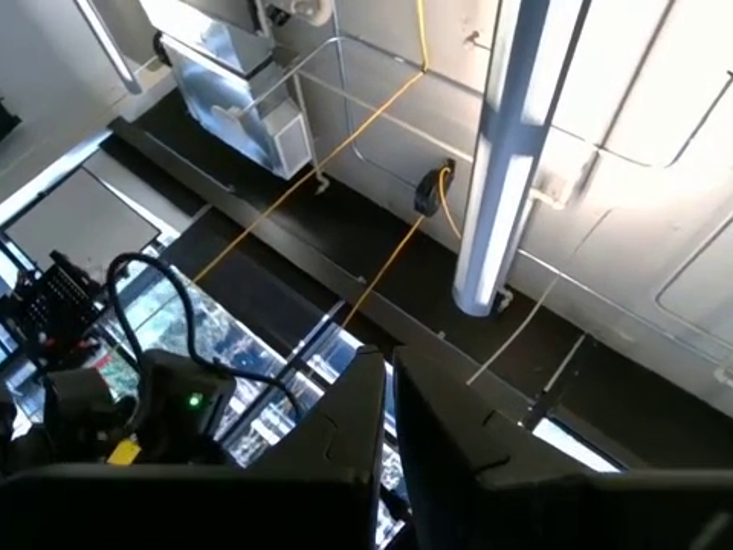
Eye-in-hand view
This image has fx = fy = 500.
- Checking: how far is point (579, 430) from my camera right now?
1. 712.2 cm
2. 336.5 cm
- 2.
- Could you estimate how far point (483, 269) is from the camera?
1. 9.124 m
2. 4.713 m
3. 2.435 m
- 3.
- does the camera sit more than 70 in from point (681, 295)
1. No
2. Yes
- 2.
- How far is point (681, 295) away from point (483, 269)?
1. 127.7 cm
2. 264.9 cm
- 1.
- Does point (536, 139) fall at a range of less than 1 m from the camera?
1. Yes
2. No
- 2.
